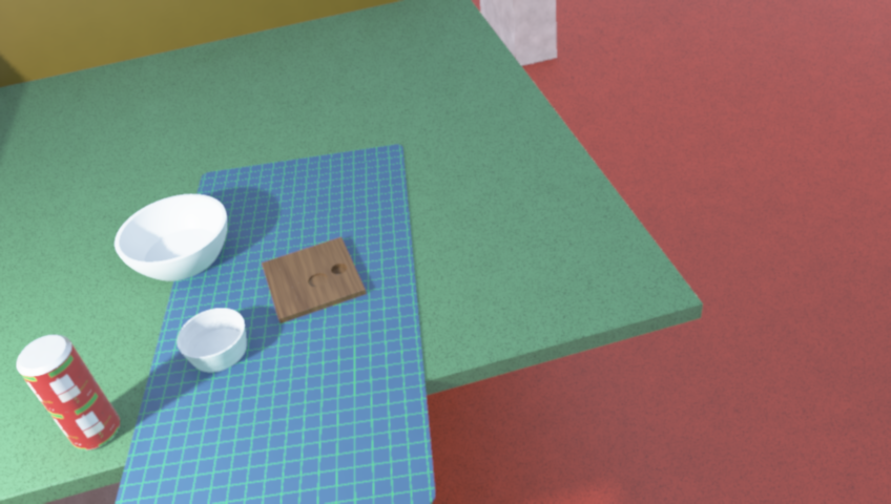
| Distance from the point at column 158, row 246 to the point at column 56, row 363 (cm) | 34.8 |
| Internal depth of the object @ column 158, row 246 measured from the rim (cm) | 4.3 |
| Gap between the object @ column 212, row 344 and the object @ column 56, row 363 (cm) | 9.1 |
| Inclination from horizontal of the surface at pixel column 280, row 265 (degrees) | 0 |
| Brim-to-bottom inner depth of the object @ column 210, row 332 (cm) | 2.8 |
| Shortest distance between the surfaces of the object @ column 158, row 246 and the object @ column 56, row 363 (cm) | 19.1 |
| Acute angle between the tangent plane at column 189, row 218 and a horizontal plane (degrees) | 60 |
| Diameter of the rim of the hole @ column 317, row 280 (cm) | 2.6 |
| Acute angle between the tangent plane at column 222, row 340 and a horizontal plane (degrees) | 0 |
